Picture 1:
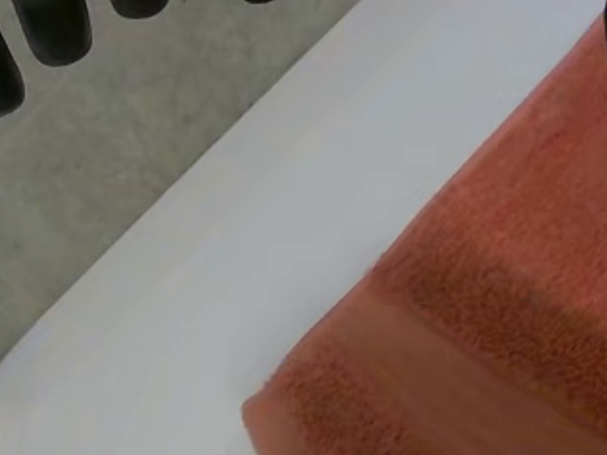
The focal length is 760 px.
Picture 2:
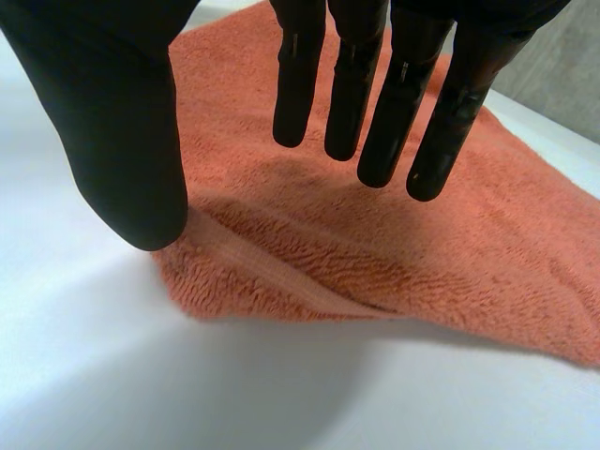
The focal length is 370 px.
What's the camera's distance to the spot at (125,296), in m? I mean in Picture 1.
roughly 0.517m
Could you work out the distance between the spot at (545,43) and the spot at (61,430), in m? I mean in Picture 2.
roughly 0.752m
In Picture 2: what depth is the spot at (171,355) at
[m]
roughly 0.150m
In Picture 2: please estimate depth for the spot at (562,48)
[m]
roughly 0.570m
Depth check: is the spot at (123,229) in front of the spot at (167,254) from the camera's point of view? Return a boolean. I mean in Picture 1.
false
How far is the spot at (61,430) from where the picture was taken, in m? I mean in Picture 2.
roughly 0.127m
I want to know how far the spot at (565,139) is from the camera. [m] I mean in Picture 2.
roughly 0.526m
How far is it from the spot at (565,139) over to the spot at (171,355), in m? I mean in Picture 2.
roughly 0.603m
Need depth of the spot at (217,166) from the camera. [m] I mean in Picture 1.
roughly 0.583m
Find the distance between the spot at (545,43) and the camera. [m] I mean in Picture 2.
roughly 0.584m
